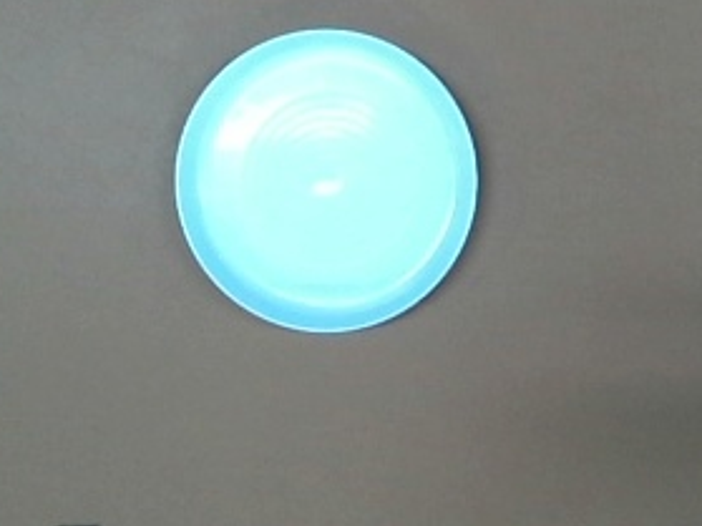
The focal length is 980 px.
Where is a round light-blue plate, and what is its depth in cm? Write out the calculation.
Location: (325, 179)
Edge pixels: (174, 179), (479, 179)
Apparent span = 479 - 174 = 305 px
True span ≈ 19.0 cm
Distance = focal length · true span / apparent span = 980 · 19.0 / 305 = 61.0 cm
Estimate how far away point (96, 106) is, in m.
0.620
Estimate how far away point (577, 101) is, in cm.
61.2
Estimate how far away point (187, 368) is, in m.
0.624
